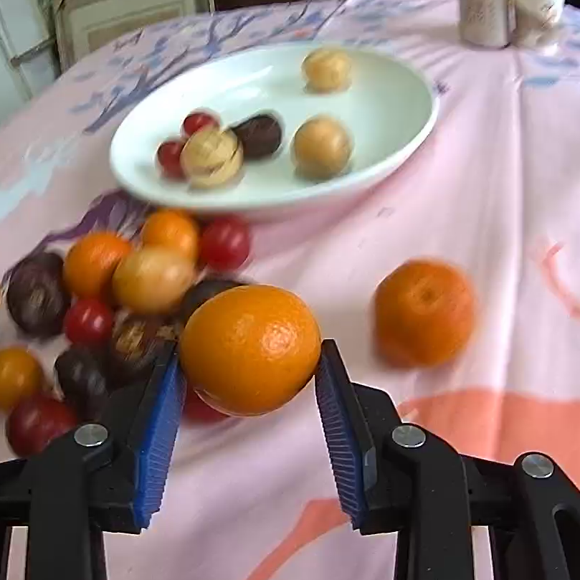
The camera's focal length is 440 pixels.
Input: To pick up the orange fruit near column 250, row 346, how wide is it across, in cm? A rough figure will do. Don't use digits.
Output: Four centimetres
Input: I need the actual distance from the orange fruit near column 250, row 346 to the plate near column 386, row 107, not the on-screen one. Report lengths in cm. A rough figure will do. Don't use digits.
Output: Twenty-nine centimetres
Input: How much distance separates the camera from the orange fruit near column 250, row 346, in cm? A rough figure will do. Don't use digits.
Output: Eleven centimetres
